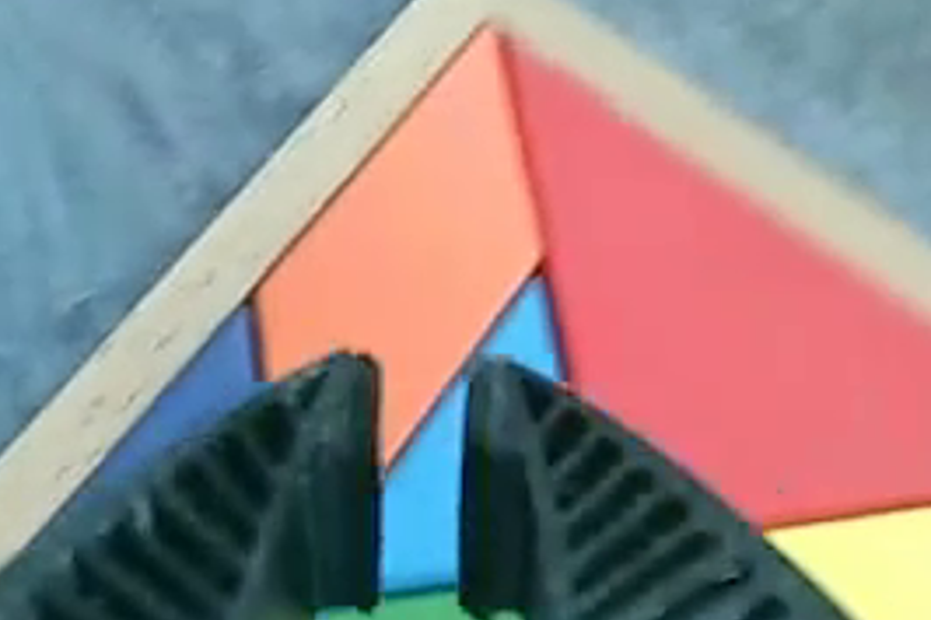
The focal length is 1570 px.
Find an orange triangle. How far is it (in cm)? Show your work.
Position in the image: (421, 250)
Opposite edges: (349, 182), (509, 301)
Apparent span = √((509 − 349)² + (301 − 182)²) = 199 px
Actual span ≈ 2.5 cm
Depth = focal length × actual span / apparent span = 1570 × 2.5 / 199 = 19.7 cm
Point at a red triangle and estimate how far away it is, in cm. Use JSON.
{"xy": [771, 366], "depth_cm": 19.2}
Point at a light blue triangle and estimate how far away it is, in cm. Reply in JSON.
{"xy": [428, 471], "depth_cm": 18.2}
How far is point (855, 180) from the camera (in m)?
0.21
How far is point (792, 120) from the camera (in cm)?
21.8
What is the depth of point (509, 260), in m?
0.19
